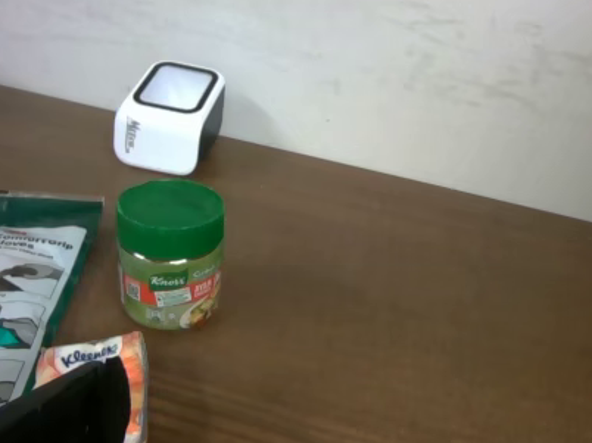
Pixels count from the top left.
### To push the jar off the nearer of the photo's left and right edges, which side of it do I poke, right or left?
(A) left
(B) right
B

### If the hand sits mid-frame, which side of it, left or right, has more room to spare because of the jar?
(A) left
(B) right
B

